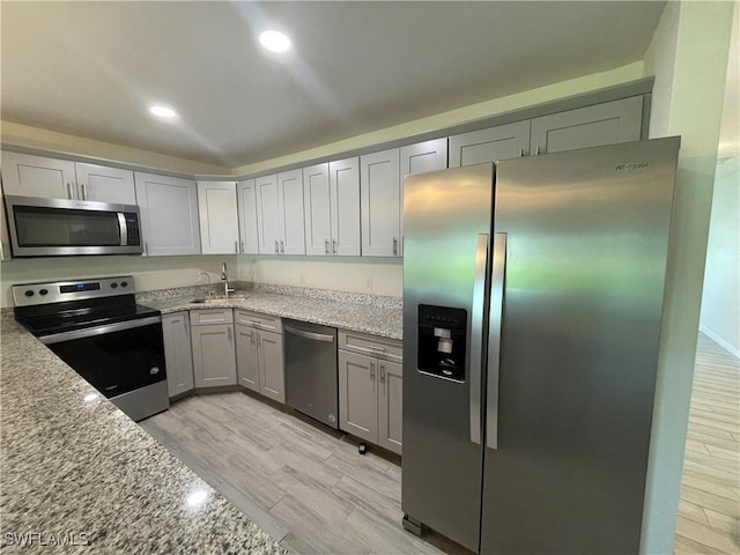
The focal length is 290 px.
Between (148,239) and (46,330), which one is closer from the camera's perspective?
(46,330)

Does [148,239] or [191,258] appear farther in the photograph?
[191,258]

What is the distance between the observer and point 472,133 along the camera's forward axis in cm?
194

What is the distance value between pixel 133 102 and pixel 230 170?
75.9 inches

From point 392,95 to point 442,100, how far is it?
38 cm

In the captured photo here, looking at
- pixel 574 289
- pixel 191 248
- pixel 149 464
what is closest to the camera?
pixel 149 464

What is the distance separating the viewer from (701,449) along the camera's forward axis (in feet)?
7.61

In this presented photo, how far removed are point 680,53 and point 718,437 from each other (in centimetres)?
306

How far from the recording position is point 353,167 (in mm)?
2525

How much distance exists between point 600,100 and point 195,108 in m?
2.59

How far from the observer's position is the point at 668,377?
122 centimetres

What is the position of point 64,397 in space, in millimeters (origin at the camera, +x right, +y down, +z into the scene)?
(-1155, 452, 1113)

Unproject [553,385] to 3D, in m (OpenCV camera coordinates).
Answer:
(0.75, 0.44, 1.20)

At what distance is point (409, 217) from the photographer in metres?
1.51

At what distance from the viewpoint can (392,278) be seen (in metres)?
2.74

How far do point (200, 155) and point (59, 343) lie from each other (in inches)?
88.5

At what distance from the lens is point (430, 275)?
147cm

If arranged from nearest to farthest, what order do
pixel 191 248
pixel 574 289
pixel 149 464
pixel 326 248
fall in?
pixel 149 464, pixel 574 289, pixel 326 248, pixel 191 248

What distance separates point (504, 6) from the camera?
4.18ft

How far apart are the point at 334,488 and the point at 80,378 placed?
1545 millimetres

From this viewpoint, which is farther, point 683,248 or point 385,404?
point 385,404

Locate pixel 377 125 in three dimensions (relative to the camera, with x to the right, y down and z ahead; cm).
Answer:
(7, -133, 257)

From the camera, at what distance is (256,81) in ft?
5.98
